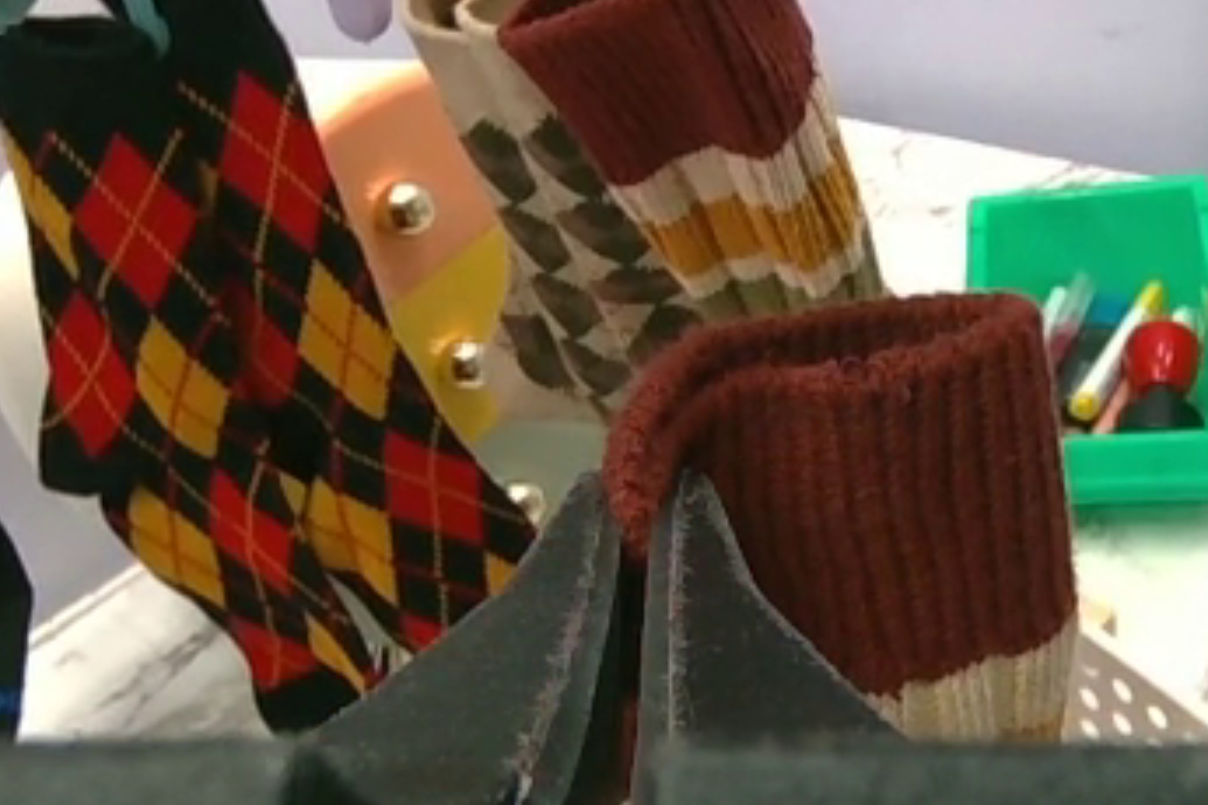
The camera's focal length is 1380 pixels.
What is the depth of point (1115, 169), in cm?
91.4
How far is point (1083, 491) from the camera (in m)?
0.590
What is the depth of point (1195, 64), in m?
0.837
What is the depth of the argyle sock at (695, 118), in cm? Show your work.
Actual size: about 4.3 cm
Endpoints: (585, 148), (821, 84)
Size in pixels = sqrt((821 - 585)^2 + (148 - 84)^2) = 245 px
Depth = focal length * actual size / size in pixels = 1380 * 4.3 / 245 = 24.2 cm
